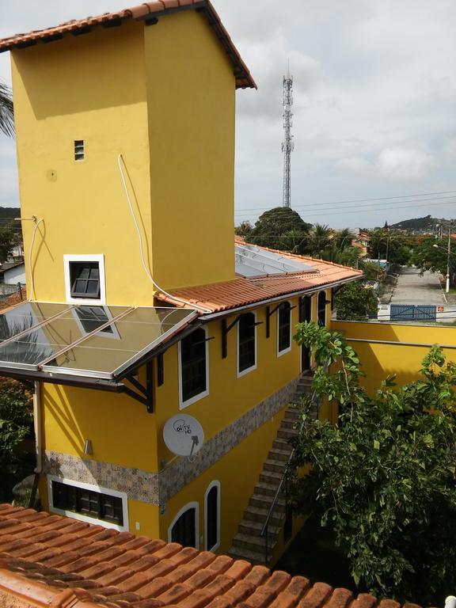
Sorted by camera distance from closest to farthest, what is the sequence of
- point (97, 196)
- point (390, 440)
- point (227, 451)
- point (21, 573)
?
point (21, 573) < point (390, 440) < point (97, 196) < point (227, 451)

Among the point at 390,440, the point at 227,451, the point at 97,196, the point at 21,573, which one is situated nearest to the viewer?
the point at 21,573

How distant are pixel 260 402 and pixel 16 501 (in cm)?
645

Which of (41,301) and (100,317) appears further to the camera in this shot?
(41,301)

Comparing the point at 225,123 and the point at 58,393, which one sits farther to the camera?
the point at 225,123

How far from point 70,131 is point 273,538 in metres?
10.4

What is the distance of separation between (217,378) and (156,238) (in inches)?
138

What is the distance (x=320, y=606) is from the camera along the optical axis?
405cm

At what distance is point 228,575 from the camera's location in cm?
453

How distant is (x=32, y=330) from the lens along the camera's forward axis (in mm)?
7891

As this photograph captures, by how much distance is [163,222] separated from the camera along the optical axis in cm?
862

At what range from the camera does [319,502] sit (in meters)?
7.91

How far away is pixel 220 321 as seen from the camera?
389 inches

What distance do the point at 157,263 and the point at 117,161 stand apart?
213cm

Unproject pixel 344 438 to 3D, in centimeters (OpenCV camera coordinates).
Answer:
(198, 227, 727)

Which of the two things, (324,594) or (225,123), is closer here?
(324,594)

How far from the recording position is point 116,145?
8.38 meters

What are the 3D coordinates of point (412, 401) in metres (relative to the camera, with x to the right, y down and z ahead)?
(3.35, 1.77, 7.80)

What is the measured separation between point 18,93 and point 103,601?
9.54m

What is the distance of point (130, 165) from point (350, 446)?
644 cm

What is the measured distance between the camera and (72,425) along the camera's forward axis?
873cm

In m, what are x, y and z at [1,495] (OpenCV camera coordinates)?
(-5.23, 4.42, 9.90)

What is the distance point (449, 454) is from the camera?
23.0ft
